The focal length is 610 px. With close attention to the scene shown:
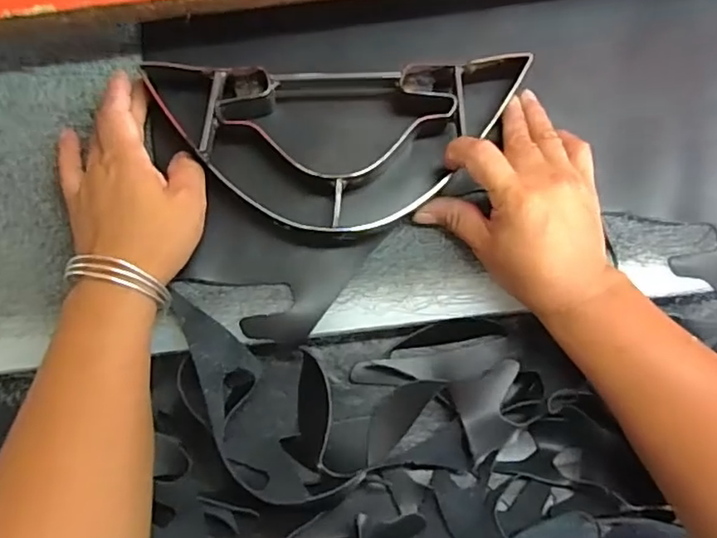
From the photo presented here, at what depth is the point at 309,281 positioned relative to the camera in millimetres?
424

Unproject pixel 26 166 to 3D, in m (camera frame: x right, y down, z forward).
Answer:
(-0.238, -0.074, 0.437)

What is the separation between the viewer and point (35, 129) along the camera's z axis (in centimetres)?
44.3

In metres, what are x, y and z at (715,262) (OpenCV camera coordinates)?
(0.249, -0.004, 0.424)

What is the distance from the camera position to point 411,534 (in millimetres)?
398

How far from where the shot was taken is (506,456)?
431 millimetres

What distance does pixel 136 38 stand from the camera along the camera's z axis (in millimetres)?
449

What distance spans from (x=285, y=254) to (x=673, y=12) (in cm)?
33.6

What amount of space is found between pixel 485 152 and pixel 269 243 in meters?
0.159

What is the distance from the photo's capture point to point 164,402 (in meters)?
0.419

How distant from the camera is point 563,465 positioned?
0.418 m

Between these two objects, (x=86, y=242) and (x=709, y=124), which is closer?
(x=86, y=242)

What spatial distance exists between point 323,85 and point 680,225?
27.0 centimetres

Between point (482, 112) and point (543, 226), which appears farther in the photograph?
point (482, 112)

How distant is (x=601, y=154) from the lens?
0.443 metres

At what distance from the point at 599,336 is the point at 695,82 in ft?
0.711

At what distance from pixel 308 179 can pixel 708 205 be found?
11.14 inches

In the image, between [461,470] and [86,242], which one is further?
[461,470]

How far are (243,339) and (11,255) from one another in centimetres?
17.3

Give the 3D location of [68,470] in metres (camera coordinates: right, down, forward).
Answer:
(-0.148, 0.103, 0.311)

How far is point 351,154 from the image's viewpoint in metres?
0.430
